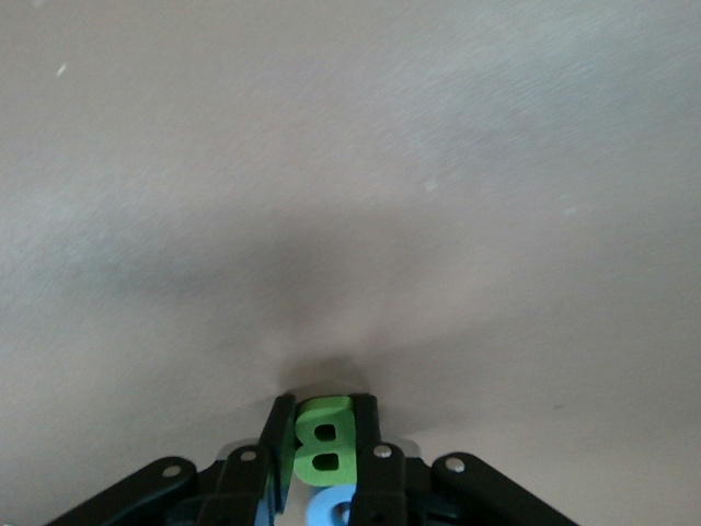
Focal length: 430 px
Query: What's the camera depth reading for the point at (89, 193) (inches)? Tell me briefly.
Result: The distance between the lens and the point at (89, 193) is 5.7 inches.
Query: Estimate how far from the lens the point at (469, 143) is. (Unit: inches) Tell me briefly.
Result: Relative to the camera, the point at (469, 143) sits at a depth of 5.6 inches.
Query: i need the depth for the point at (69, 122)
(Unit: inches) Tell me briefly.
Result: The estimated depth of the point at (69, 122) from the camera is 5.5 inches.
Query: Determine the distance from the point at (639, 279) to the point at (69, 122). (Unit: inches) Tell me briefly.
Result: The real-world distance between the point at (639, 279) and the point at (69, 122) is approximately 8.1 inches.
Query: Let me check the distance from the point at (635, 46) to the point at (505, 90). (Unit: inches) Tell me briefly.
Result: The distance of the point at (635, 46) from the point at (505, 90) is about 1.7 inches.
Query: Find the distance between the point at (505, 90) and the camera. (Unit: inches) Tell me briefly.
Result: The distance from the camera to the point at (505, 90) is 5.5 inches.
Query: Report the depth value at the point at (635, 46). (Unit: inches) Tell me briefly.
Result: From the viewpoint of this photo, the point at (635, 46) is 5.4 inches away.
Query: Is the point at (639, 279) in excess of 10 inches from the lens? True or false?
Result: False.
